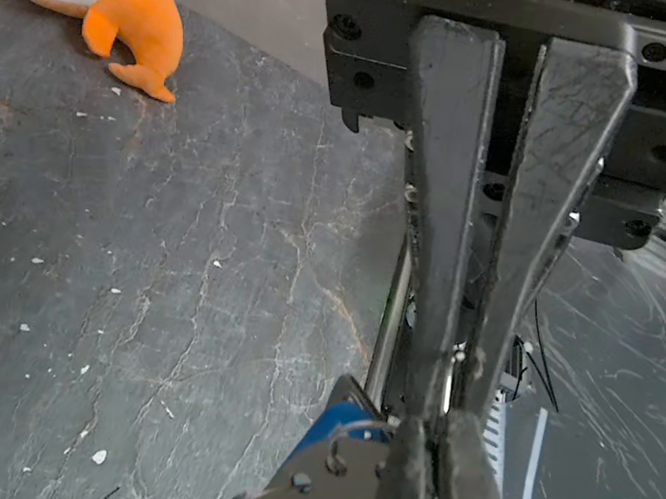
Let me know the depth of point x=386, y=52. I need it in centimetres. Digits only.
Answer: 14
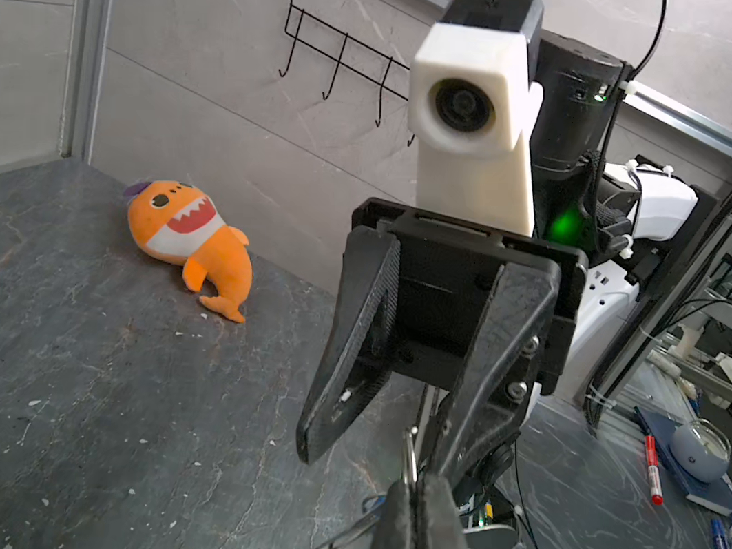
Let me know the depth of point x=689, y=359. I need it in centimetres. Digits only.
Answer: 112
